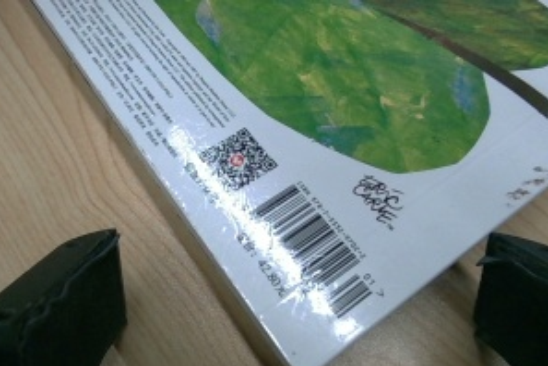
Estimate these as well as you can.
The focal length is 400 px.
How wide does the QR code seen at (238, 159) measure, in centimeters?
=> About 1.2 cm across.
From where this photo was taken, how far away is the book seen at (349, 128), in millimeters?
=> The depth is 93 mm.
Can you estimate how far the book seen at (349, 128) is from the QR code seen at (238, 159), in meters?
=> Straight line: 0.027 m.
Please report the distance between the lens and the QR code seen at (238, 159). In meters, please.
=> Estimated at 0.092 m.
